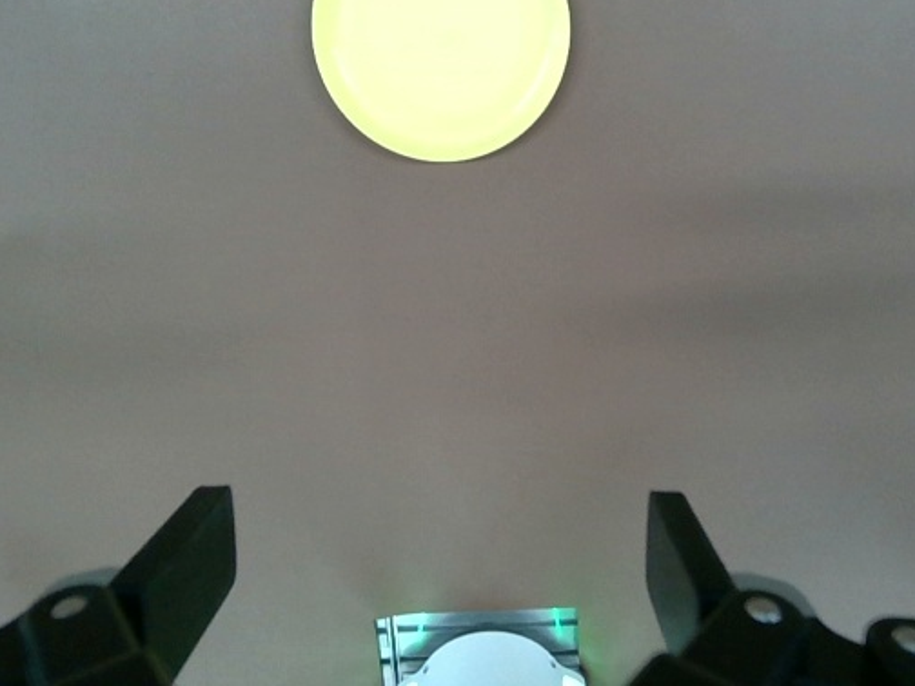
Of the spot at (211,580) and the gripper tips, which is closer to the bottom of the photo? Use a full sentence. The spot at (211,580) is nearer the bottom of the photo than the gripper tips.
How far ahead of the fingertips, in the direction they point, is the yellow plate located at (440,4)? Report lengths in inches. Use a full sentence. The fingertips would draw even with the yellow plate located at (440,4) after a forward move of 14.6 in.
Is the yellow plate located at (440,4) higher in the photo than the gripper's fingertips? Yes.
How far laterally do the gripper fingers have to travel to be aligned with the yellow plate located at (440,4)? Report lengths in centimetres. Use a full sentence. Lining my fingers up with the yellow plate located at (440,4) takes a sideways move of 2.5 cm left.
